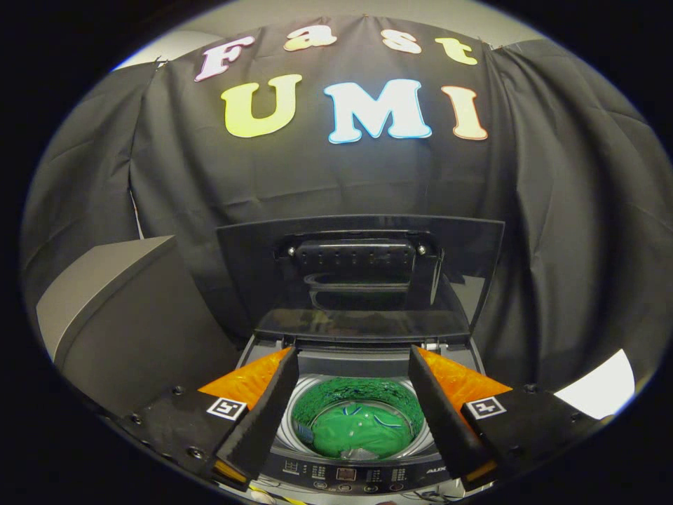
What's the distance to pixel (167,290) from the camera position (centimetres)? Pixel (167,290) sits about 25.7 centimetres away.
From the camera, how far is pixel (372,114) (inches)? It's 26.2 inches away.
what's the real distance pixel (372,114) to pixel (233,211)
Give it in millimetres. The distance is about 657 millimetres.
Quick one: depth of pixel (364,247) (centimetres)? 25.4 centimetres from the camera.
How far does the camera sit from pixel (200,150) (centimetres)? The depth is 71.6 centimetres.
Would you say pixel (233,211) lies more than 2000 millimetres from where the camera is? Nope.
